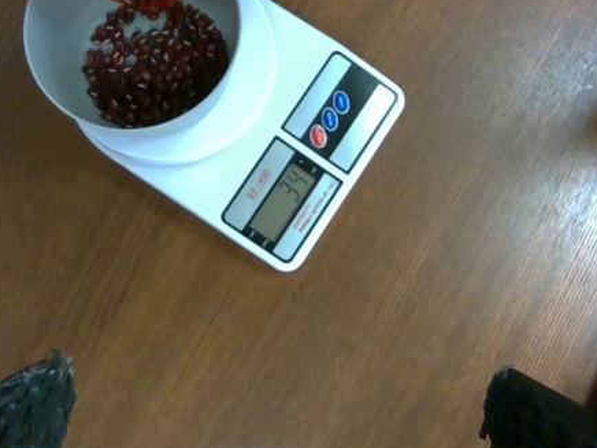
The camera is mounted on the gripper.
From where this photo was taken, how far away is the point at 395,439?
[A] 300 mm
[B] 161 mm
A
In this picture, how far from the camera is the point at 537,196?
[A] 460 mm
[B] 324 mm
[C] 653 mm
B
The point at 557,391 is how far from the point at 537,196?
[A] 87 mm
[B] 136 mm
B
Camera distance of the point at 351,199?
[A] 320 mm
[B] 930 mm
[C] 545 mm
A
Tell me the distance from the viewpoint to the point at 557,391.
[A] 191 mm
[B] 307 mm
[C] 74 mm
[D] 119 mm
B
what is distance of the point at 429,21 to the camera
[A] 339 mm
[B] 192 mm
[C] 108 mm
A
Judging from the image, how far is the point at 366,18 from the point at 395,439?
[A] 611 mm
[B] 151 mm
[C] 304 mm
C
